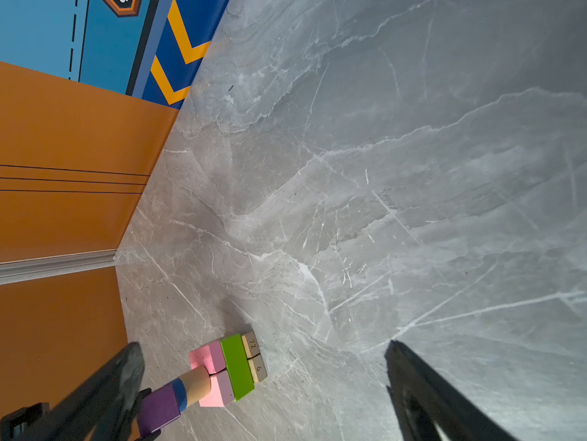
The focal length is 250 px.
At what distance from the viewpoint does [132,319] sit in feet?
2.137

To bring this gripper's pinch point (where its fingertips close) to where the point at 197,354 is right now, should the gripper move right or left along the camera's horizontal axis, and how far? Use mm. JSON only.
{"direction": "left", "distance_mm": 105}

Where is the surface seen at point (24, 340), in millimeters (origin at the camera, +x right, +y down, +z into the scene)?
(-703, 295, 572)

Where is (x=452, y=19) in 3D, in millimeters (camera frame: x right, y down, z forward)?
(102, -123, 171)

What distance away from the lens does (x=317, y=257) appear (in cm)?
24.7

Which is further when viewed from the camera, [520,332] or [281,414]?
[281,414]

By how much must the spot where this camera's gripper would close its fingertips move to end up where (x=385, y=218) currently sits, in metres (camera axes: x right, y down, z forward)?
(0.084, -0.050, 0.110)

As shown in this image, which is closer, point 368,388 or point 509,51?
point 509,51

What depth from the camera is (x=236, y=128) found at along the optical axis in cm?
31.8

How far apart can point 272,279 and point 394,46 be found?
0.765 feet

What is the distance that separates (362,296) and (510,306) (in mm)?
91

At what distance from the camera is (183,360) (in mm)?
452

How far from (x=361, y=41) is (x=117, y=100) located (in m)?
0.402

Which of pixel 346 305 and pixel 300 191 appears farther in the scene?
pixel 300 191

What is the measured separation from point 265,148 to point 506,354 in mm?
251

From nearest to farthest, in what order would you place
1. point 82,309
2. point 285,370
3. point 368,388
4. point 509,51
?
point 509,51
point 368,388
point 285,370
point 82,309

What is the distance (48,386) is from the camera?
1.875ft

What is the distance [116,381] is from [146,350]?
65.4 centimetres

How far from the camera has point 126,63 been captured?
346 mm

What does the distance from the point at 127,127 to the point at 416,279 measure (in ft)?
1.697

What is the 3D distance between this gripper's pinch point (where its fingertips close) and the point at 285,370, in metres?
0.218

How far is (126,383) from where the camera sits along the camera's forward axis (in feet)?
0.258

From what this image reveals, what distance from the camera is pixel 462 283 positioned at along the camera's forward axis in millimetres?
176

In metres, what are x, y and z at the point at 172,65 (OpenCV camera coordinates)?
(-0.201, -0.241, 0.383)

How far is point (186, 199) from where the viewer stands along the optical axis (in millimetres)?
415

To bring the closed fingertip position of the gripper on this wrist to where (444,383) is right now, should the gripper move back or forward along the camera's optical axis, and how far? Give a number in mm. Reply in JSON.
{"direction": "back", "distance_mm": 17}

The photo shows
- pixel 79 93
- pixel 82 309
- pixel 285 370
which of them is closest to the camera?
pixel 285 370
